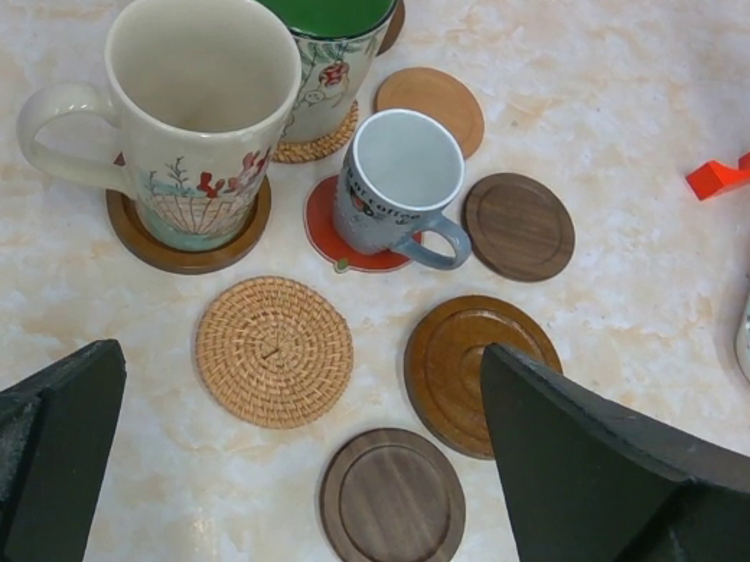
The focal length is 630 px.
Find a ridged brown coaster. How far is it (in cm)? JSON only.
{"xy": [453, 366], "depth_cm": 40.9}
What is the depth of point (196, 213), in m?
0.349
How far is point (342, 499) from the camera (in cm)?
36.6
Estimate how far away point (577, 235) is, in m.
0.479
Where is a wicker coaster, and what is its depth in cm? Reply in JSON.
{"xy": [273, 353], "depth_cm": 39.3}
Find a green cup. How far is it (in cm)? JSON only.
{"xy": [318, 6], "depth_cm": 39.1}
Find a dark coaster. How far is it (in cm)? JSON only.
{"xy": [394, 506], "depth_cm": 37.0}
